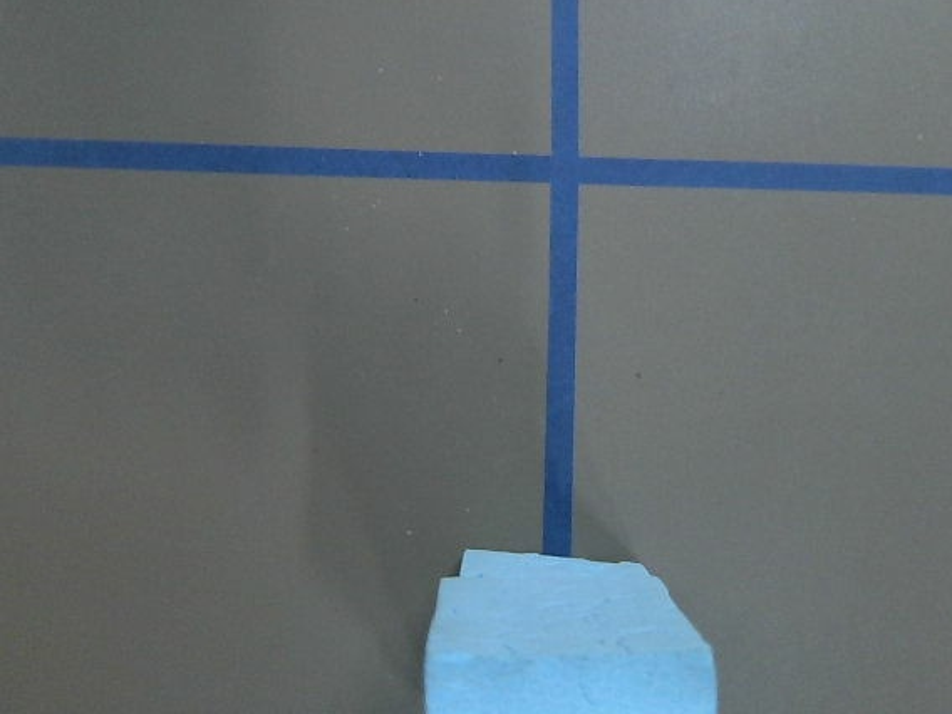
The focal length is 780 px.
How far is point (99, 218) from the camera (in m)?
0.271
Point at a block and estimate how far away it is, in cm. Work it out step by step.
Location: (533, 634)
Edges: (429, 631), (696, 631)
Apparent size = 696 − 429 = 267 px
True size ≈ 6.0 cm
Depth = focal length × true size ÷ apparent size = 780 × 6.0 ÷ 267 = 17.5 cm
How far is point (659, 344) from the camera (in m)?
0.274
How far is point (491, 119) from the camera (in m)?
0.278
